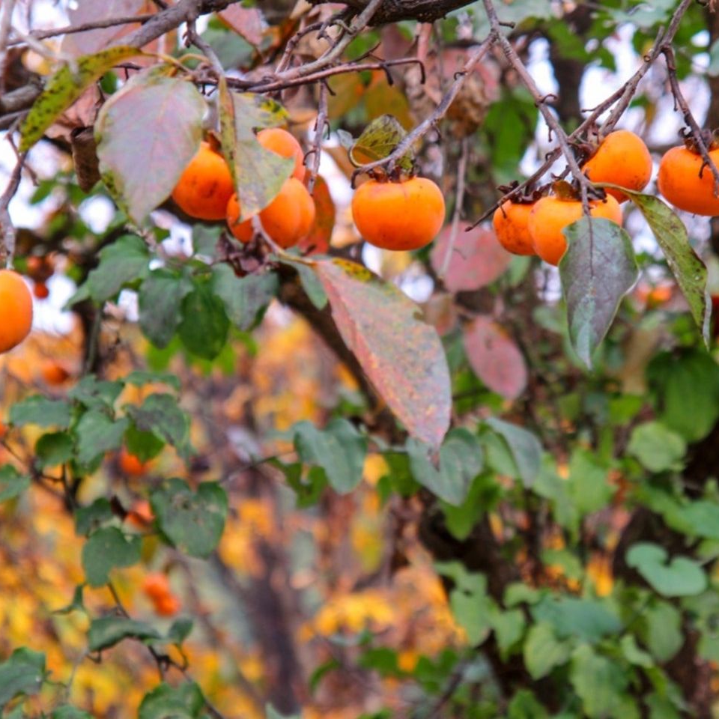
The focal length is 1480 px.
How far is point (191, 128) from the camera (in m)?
0.88
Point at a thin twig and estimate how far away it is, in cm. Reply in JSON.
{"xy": [692, 122], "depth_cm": 99.1}
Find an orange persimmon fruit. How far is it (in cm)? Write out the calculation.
Position in the image: (398, 213)
Opposite edges: (350, 213), (444, 213)
Apparent span = 444 - 350 = 94 px
Physical span ~ 6.2 cm
Distance from the camera = focal length * physical span / apparent span = 1480 * 6.2 / 94 = 97.6 cm
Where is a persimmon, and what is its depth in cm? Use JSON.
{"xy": [699, 178], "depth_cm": 101.1}
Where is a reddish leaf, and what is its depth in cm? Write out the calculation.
Position in the image: (391, 346)
Opposite edges: (335, 260), (445, 431)
Apparent span = sqrt((445 - 335)**2 + (431 - 260)**2) = 203 px
Physical span ~ 12.6 cm
Distance from the camera = focal length * physical span / apparent span = 1480 * 12.6 / 203 = 91.9 cm
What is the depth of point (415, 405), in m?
0.91
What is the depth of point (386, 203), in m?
0.99
